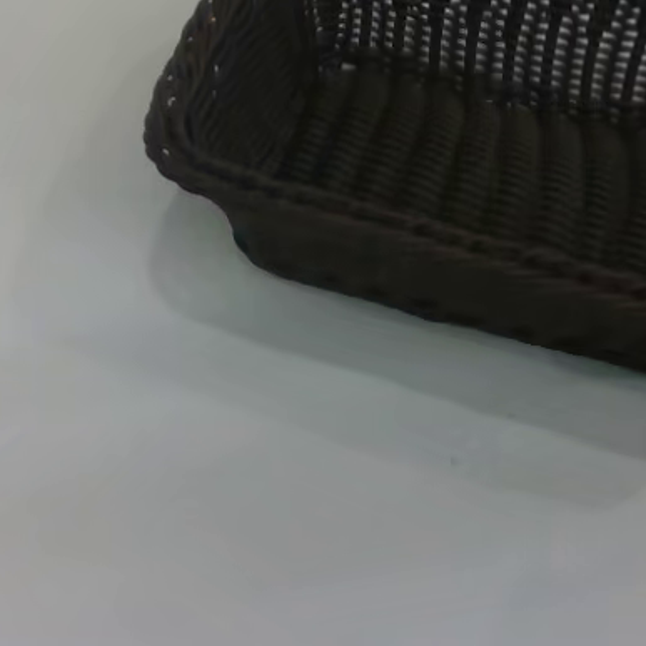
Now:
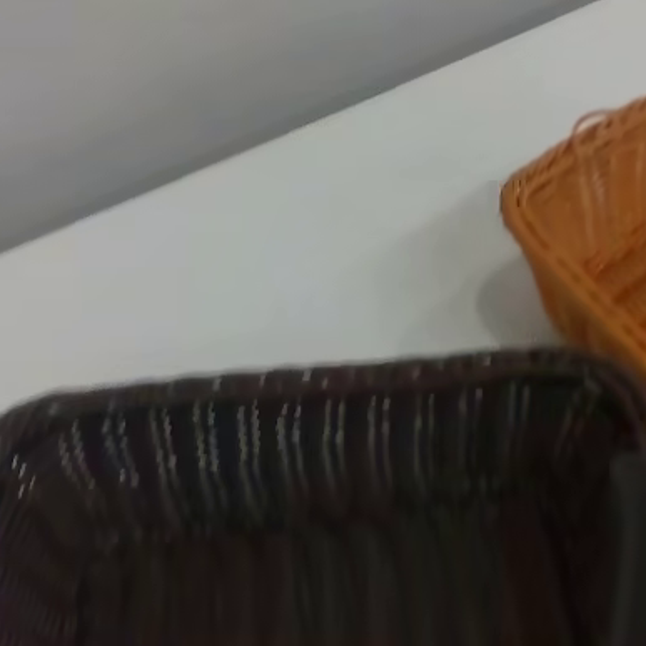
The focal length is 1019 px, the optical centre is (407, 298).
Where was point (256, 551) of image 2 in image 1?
[441, 119]
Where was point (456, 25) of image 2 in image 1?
out of view
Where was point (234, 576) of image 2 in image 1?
[416, 131]
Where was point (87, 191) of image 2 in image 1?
out of view
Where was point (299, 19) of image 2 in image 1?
out of view
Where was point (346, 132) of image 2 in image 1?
out of view
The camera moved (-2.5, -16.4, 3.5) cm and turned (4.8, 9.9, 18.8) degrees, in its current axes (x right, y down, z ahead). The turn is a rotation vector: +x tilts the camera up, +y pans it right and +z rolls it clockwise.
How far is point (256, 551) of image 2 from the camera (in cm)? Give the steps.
Same point in image 1: (441, 119)
Lens distortion: small
With the camera's turn undone = (441, 119) rotated by (-4.8, -9.9, -18.8) degrees = (222, 230)
Parallax in y = 230 - 551 = -321 px
Pixels from centre = 230 - 298 = -68 px
Depth = (focal length · move down - pixels from centre · move ahead) / parallax = (1019 · (-16.4) - (-68) · 3.5) / (-321) = (-16711.6 - (-238)) / (-321) = -16473.6 / (-321) = 51.3 cm
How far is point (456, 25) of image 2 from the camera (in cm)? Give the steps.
Same point in image 1: out of view, so can't triangulate
Depth by eye ≈ 80.5 cm
